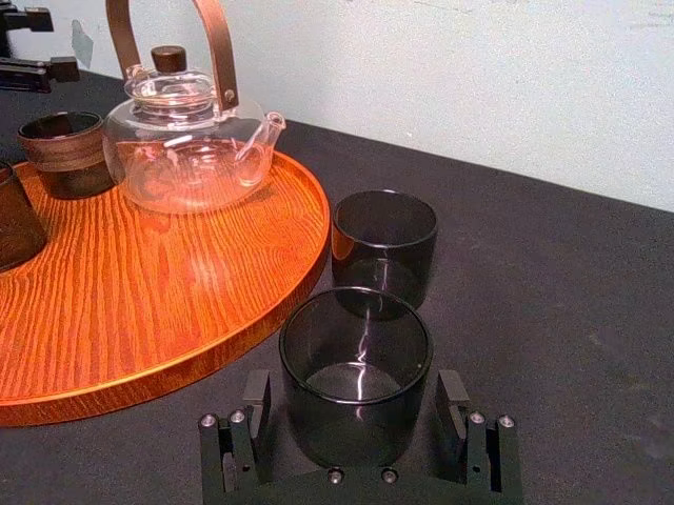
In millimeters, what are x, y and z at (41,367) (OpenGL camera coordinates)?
(-168, -61, -231)

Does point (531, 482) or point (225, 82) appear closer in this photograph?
point (531, 482)

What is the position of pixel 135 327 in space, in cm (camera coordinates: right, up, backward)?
(-12.7, -4.3, -25.6)

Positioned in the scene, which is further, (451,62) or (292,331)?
(451,62)

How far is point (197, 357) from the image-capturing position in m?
0.221

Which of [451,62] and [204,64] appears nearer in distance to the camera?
[451,62]

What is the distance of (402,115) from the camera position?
473 millimetres

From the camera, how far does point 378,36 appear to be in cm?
43.9

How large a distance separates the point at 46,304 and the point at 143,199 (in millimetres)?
112

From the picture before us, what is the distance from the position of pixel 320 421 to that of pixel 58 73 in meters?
0.358

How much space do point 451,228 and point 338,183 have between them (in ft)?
0.408

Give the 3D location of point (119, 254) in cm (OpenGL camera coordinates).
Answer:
(-16.8, 0.4, -31.5)

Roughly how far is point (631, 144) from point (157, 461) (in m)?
0.438

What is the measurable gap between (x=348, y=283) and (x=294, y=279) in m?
0.047

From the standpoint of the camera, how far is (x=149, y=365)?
0.233m

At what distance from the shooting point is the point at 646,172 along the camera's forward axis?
1.232ft

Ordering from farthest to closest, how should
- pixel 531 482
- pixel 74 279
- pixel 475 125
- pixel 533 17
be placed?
1. pixel 475 125
2. pixel 533 17
3. pixel 74 279
4. pixel 531 482

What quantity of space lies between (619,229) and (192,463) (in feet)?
1.187

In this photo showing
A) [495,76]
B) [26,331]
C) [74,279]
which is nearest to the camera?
[26,331]

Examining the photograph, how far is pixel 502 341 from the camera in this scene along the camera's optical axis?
0.825ft

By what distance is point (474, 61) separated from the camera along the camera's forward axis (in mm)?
402

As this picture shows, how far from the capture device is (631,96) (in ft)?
1.154

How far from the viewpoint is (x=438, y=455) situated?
19.6 cm
